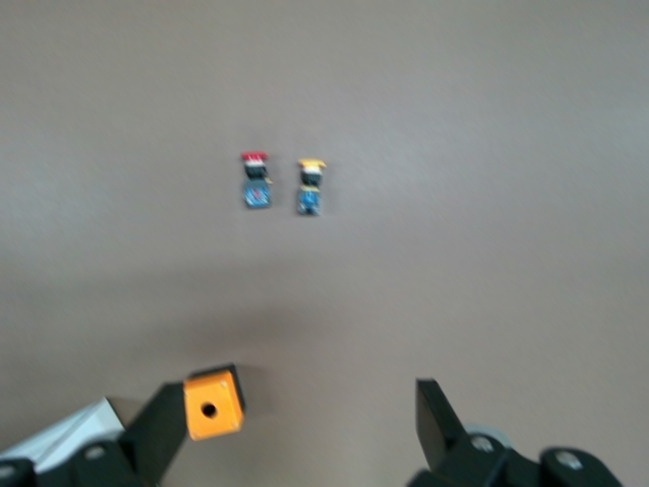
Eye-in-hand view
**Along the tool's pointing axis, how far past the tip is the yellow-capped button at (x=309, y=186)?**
42.0 cm

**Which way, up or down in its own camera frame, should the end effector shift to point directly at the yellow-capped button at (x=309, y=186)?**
up

